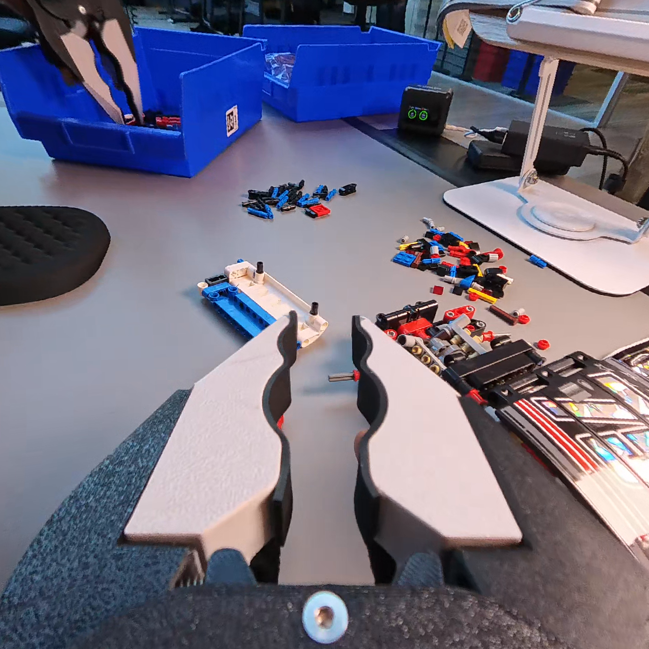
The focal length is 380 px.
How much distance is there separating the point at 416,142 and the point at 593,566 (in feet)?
2.13

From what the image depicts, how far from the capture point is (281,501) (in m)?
0.07

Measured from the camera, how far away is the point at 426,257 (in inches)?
13.82

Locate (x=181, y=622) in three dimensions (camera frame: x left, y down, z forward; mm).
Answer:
(19, 39, 46)

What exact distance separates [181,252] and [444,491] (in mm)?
327

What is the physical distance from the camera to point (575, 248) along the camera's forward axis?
1.236ft

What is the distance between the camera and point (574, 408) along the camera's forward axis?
0.14 meters

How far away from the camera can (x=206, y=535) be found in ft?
0.20

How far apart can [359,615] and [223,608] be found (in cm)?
1.8

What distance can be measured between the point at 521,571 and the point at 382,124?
2.385ft

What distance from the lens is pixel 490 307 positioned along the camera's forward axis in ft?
0.98

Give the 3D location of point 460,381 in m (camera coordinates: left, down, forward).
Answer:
(-0.065, 0.028, 0.177)

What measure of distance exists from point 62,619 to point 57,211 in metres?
0.39

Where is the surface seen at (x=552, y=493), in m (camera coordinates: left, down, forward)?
(-0.043, 0.032, 0.067)

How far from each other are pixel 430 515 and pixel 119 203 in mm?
444

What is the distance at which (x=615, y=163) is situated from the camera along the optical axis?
265.8 cm

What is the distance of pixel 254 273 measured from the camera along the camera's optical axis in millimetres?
303

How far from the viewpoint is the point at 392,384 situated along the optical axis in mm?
97
